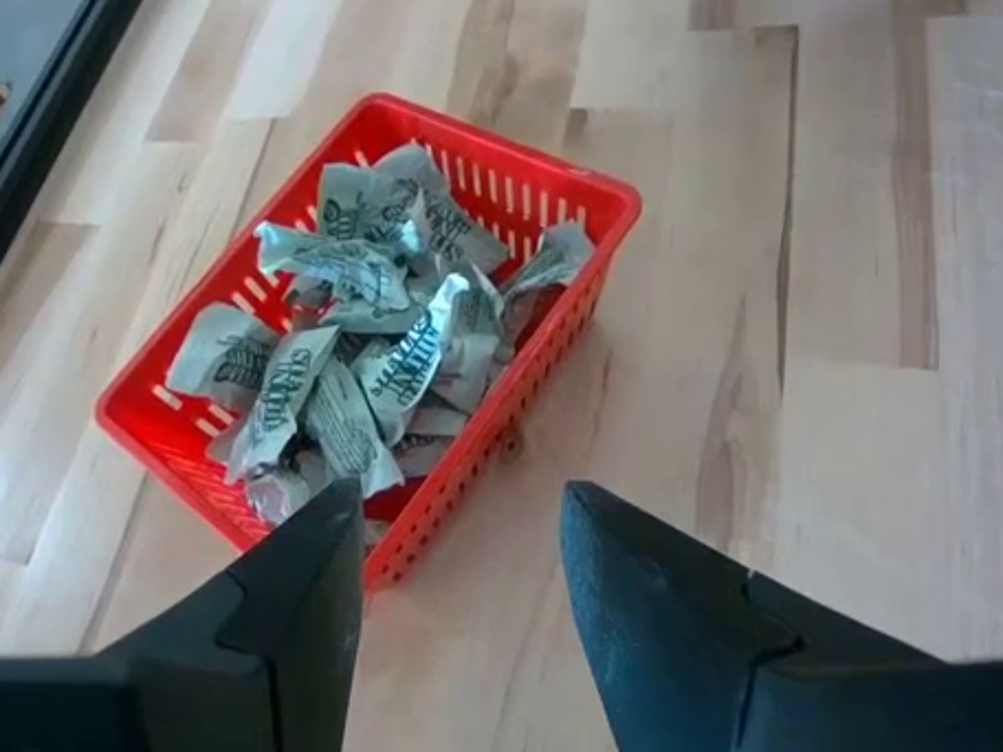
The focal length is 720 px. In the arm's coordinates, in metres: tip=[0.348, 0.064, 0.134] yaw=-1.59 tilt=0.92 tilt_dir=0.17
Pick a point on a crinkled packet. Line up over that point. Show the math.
Crinkled packet: pixel (221, 361)
Where the gripper would land: (539, 662)
Gap right in the image ≈ -0.089 m
Gap up in the image ≈ 0.088 m
Image right, in the arm's axes = (cos(yaw), sin(yaw)) = (cos(-1.59), sin(-1.59)) = (-0.019, -1.000)
Image up, in the arm's axes = (-sin(yaw), cos(yaw)) = (1.000, -0.019)
Move = gap right × image right + gap up × image up = -0.089 × (-0.019, -1.000) + 0.088 × (1.000, -0.019) = (0.090, 0.087) m
Goal = tip + move = (0.348, 0.064) + (0.090, 0.087) = (0.438, 0.151) m
Length of the move = √(0.090² + 0.087²) = 0.125 m
Lined up before moving (within 0.02 m)? 0.125 ≥ 0.02, so no
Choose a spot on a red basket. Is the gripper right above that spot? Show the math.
Red basket: pixel (517, 190)
Where the gripper would land: (539, 662)
Gap right in the image ≈ 0.012 m (measured parallel to the ground, though from here the point appears left of the landing spot)
Gap up in the image ≈ 0.139 m
Image right, in the arm's axes = (cos(yaw), sin(yaw)) = (cos(-1.59), sin(-1.59)) = (-0.019, -1.000)
Image up, in the arm's axes = (-sin(yaw), cos(yaw)) = (1.000, -0.019)
Move = gap right × image right + gap up × image up = 0.012 × (-0.019, -1.000) + 0.139 × (1.000, -0.019) = (0.139, -0.015) m
Goal = tip + move = (0.348, 0.064) + (0.139, -0.015) = (0.487, 0.049) m
Length of the move = √(0.139² + (-0.015)²) = 0.140 m
Lined up (within 0.02 m)? 0.140 ≥ 0.02, so no
